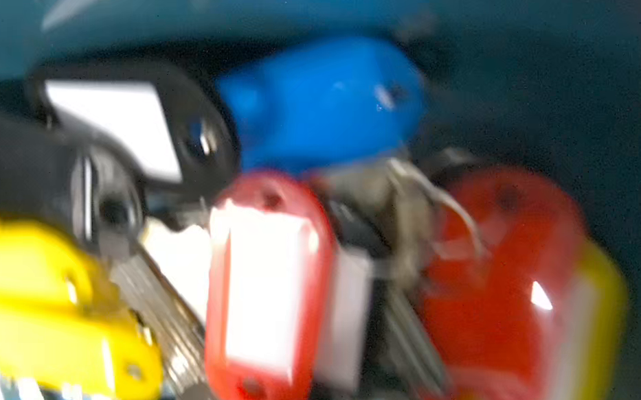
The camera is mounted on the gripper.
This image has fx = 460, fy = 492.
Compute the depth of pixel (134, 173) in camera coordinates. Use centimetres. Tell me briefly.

Pixel (134, 173) has a depth from the camera of 7.5 cm.

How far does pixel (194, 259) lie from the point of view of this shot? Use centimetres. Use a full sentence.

In this image, the depth of pixel (194, 259) is roughly 8.8 cm.

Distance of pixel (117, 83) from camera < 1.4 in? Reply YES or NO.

NO

